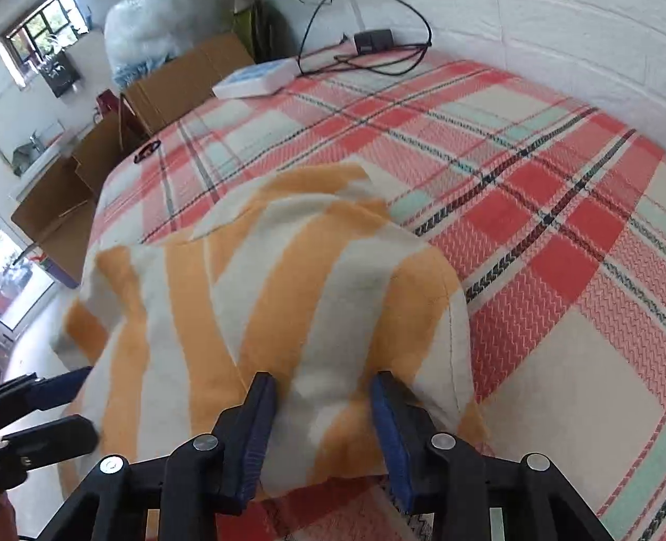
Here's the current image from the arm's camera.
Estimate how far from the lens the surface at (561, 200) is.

158 mm

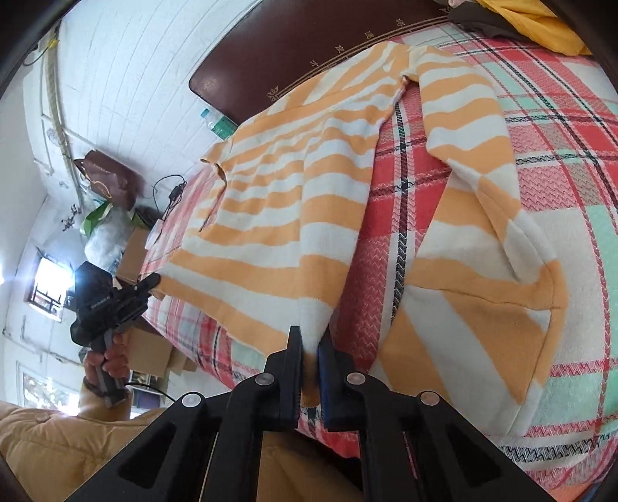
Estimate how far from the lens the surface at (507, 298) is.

84 mm

